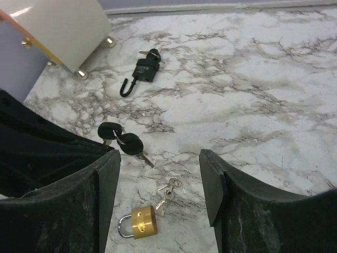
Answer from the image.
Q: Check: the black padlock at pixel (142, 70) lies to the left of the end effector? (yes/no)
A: Yes
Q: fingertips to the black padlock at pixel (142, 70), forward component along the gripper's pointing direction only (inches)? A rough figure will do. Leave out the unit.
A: 13
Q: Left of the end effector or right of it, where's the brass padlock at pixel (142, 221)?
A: left
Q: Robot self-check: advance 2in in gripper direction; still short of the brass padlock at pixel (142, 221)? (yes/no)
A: No
